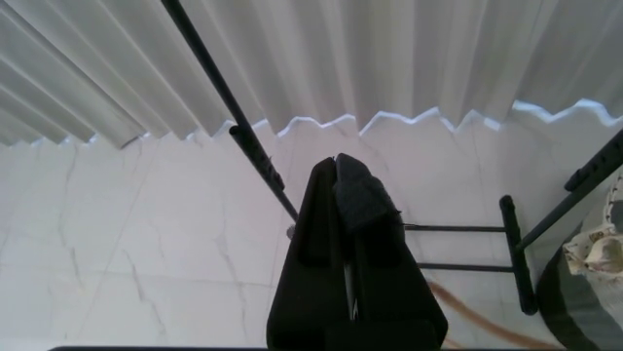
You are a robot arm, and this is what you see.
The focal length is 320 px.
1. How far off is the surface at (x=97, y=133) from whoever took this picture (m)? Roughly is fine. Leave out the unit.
1.7
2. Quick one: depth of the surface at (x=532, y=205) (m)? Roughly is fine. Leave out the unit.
1.2
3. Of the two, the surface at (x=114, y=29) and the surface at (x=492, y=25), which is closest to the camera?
surface at (x=492, y=25)
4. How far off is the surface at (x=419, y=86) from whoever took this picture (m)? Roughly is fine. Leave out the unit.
1.3
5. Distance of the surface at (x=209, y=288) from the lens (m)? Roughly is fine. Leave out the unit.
1.3
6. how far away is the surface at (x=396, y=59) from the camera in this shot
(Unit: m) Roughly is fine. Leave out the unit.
1.2
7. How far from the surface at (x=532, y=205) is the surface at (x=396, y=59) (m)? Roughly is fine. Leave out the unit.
0.7
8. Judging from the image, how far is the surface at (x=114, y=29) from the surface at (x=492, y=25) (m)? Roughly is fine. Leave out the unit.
1.4
